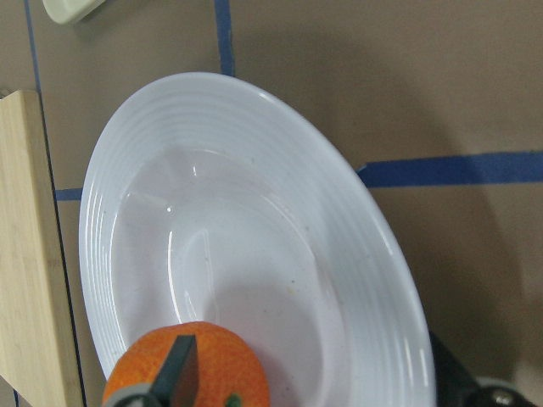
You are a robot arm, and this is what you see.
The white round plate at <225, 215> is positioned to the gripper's left.
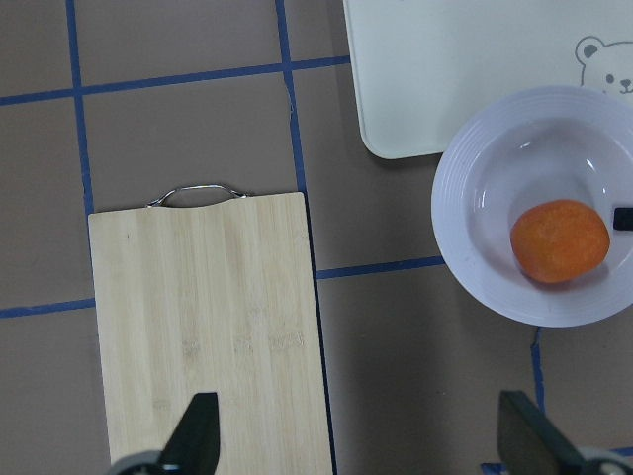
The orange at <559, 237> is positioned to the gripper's right.
